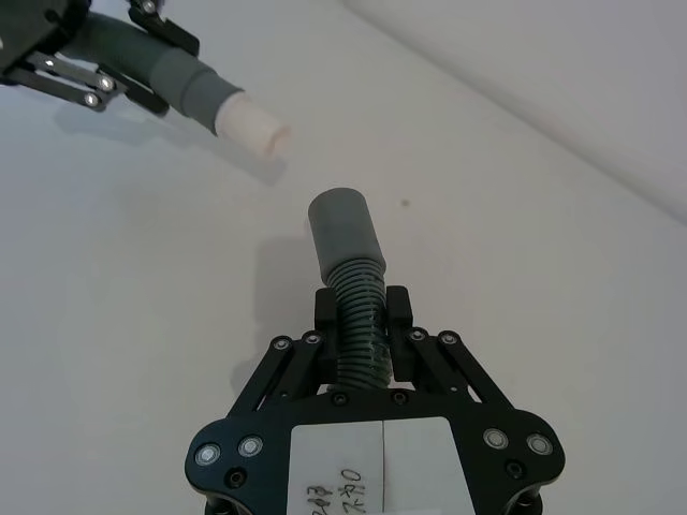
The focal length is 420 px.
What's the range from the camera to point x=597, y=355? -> 23.6 cm
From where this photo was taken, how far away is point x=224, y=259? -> 23.3 cm
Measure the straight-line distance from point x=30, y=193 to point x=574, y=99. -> 39.0 cm
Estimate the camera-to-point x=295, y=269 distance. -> 23.8 cm
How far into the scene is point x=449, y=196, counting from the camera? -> 28.0 cm
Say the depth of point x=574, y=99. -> 34.0 cm
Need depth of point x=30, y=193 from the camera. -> 23.4 cm
